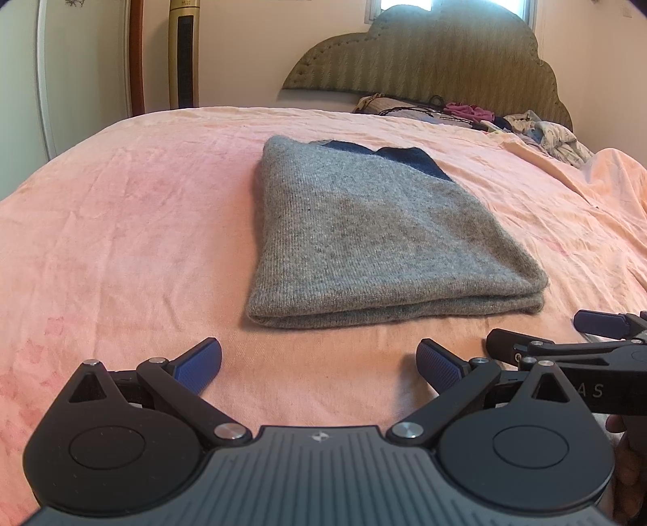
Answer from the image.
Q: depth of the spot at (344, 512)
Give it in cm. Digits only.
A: 3.8
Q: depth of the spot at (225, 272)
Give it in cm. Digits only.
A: 18.8
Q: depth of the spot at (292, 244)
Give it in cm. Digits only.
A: 15.0
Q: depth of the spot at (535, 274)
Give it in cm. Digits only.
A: 17.3
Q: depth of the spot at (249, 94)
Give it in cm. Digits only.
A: 125.5
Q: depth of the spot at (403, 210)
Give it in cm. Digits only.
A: 18.9
